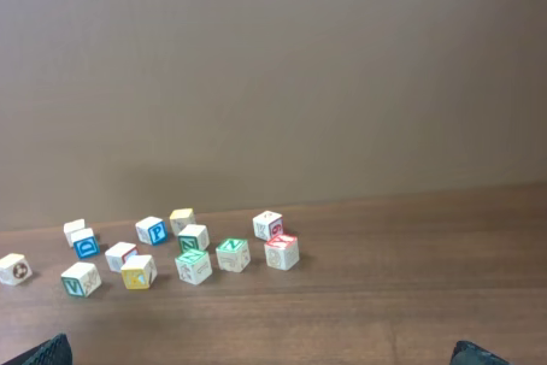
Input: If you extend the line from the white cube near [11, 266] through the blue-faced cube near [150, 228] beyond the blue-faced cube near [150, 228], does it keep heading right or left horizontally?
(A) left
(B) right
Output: B
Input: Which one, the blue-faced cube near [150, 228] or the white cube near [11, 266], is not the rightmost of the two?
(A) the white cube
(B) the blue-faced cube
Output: A
